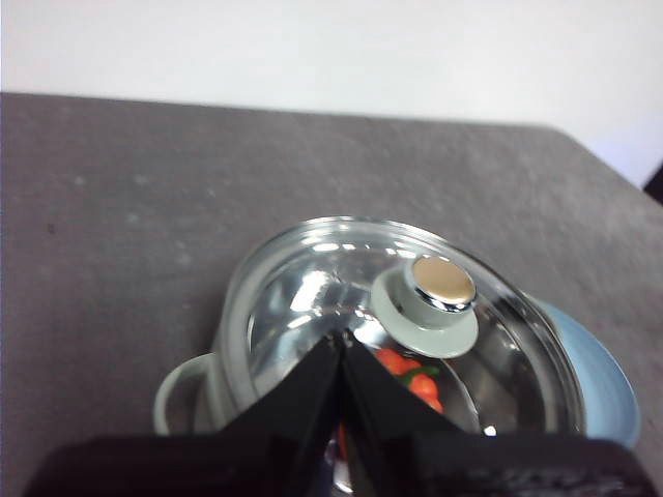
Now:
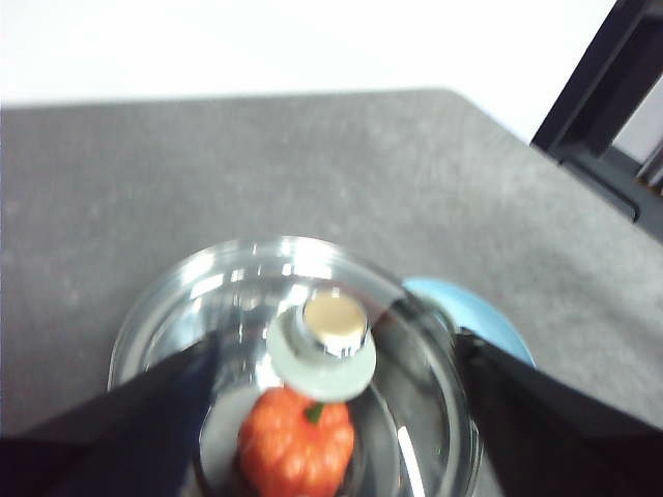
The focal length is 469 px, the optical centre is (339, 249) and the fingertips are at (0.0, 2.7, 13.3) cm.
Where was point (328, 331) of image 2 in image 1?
[436, 289]
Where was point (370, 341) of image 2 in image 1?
[473, 312]
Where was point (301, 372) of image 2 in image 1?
[404, 325]
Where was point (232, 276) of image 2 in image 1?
[343, 244]
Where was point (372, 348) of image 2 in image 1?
[474, 320]
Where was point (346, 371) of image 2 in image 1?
[446, 333]
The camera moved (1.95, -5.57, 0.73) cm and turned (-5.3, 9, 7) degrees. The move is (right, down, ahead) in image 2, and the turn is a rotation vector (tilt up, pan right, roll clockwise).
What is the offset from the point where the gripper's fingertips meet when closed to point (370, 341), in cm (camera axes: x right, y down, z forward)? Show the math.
In image 1: (473, 312)
Lens distortion: small
With the camera's turn undone = (473, 312) rotated by (5.3, -9, -7) degrees = (399, 255)
Parallax in y = 255 − 341 = -86 px
Pixels from centre = 255 − 249 = 6 px
Depth = (focal length × move down − pixels from centre × move ahead) / parallax = (469 × (-5.57) − 6 × 0.73) / (-86) = (-2612.33 − 4.38) / (-86) = -2616.71 / (-86) = 30.4 cm
Right of the camera = (x − centre x) × depth / focal length = (370 − 339) × 30.4 / 469 = 2.0 cm
Down from the camera = (y − centre y) × depth / focal length = (341 − 249) × 30.4 / 469 = 6.0 cm
Offset = (right, down, depth) − fingertips = (2.0, 6.0, 30.4) − (0.0, 2.7, 13.3) = (2.0, 3.3, 17.1) cm
Is that point where the fingertips would close? no
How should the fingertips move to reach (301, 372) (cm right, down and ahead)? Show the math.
In image 1: (404, 325)
Lens distortion: small
With the camera's turn undone = (404, 325) rotated by (5.3, -9, -7) degrees = (336, 277)
Parallax in y = 277 − 372 = -95 px
Pixels from centre = 277 − 249 = 28 px
Depth = (focal length × move down − pixels from centre × move ahead) / parallax = (469 × (-5.57) − 28 × 0.73) / (-95) = (-2612.33 − 20.44) / (-95) = -2632.77 / (-95) = 27.7 cm
Right of the camera = (x − centre x) × depth / focal length = (301 − 339) × 27.7 / 469 = -2.2 cm
Down from the camera = (y − centre y) × depth / focal length = (372 − 249) × 27.7 / 469 = 7.3 cm
Offset = (right, down, depth) − fingertips = (-2.2, 7.3, 27.7) − (0.0, 2.7, 13.3) = (-2.2, 4.6, 14.4) cm
Is that point where the fingertips would close? no
